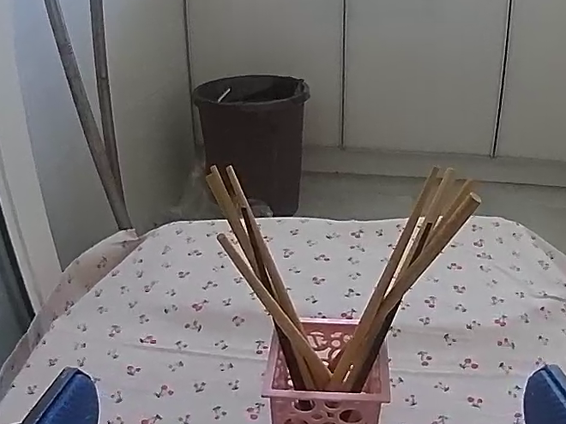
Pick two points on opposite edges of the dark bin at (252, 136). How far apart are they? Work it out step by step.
True size ≈ 22.1 cm
Edges: (202, 137), (302, 147)
Apparent size = √((302 − 202)² + (147 − 137)²) = 100 px
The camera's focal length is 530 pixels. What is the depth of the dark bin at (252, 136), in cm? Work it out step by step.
Distance = focal length × true size / apparent size = 530 × 22.1 / 100 = 117.1 cm
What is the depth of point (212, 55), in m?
1.285
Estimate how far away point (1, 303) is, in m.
0.480
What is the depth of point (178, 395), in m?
0.430
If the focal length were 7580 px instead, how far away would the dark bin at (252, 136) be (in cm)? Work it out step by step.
Distance = focal length × true size / apparent size = 7580 × 22.1 / 100 = 1675.2 cm
